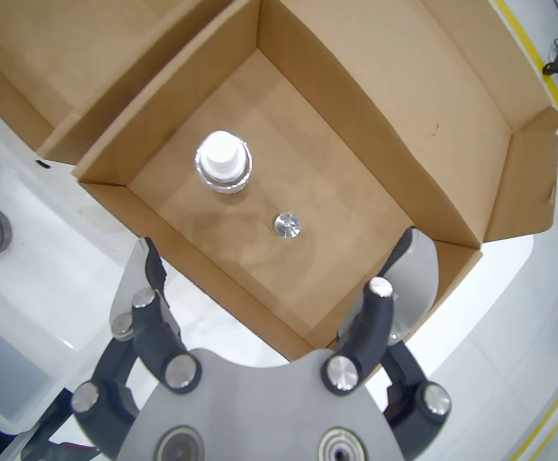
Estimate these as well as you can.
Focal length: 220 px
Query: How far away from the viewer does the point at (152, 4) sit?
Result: I'd say 191 mm.
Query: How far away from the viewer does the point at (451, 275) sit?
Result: I'd say 225 mm.
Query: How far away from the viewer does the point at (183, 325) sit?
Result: I'd say 251 mm.
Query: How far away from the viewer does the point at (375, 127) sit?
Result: I'd say 198 mm.
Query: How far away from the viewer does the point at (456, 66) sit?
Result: I'd say 236 mm.
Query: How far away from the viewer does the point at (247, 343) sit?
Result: I'd say 268 mm.
